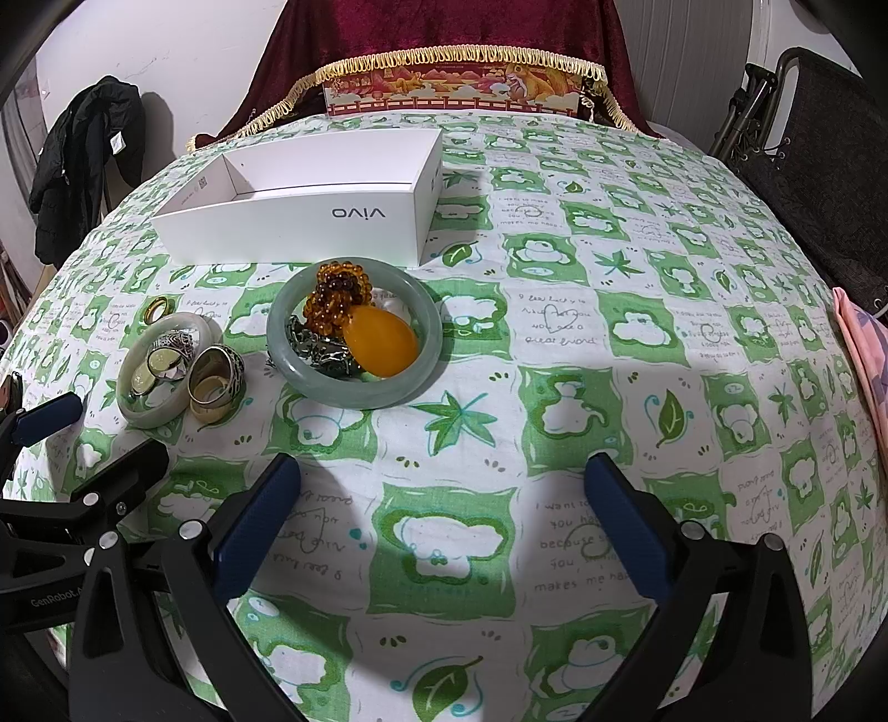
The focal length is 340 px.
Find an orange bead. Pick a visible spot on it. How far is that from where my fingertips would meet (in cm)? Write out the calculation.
Where the fingertips would meet: pixel (443, 458), depth ≈ 12.9 cm
Orange bead: pixel (381, 342), depth ≈ 12.4 cm
Forward = object depth − fingertip depth = 12.4 − 12.9 = -0.5 cm
Right of the fingertips ≈ -2.3 cm
Down from the fingertips ≈ -4.4 cm
Straight-line distance = √(forward² + right² + down²) = √((-0.5)² + (-2.3)² + (-4.4)²) = 5.0 cm
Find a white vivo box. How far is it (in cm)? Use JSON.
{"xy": [306, 199], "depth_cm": 14.2}
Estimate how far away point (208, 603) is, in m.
0.04
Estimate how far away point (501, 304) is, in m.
0.15
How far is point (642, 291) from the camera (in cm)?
16.2
